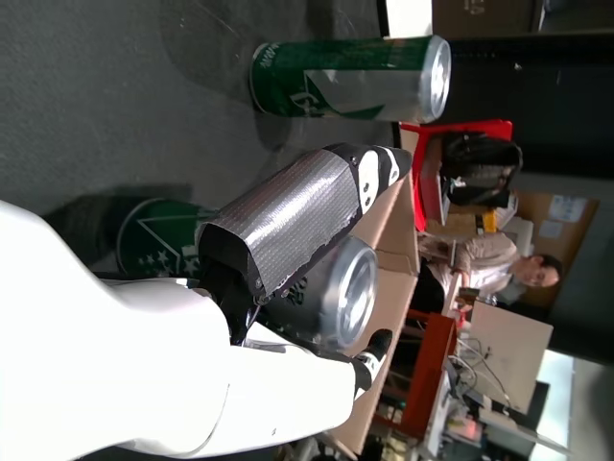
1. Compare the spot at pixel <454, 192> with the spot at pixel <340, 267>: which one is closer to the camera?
The spot at pixel <340, 267>
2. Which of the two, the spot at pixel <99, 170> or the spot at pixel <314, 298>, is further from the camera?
The spot at pixel <99, 170>
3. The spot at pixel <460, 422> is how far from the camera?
1550 millimeters
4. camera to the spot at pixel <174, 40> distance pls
212 millimeters
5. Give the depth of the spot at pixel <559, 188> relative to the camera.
2888 millimeters
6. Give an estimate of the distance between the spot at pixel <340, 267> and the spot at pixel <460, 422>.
1713 millimeters
